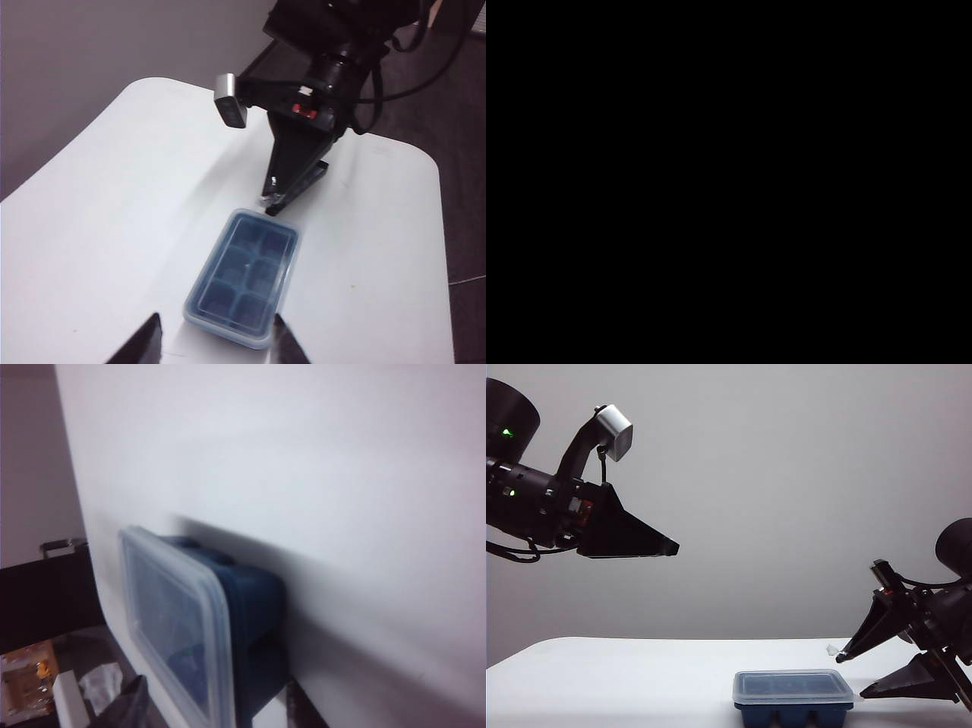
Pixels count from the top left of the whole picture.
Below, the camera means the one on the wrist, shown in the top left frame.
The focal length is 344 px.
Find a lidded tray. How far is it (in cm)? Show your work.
Location: (243, 277)
Edges: (221, 336), (270, 217)
Span in the image = sqrt((270 - 221)^2 + (336 - 217)^2) = 129 px
Actual span: about 10.7 cm
Distance from the camera = focal length * actual span / span in the image = 344 * 10.7 / 129 = 28.5 cm
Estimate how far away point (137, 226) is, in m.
0.34
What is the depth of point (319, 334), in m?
0.28
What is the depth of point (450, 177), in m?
1.42
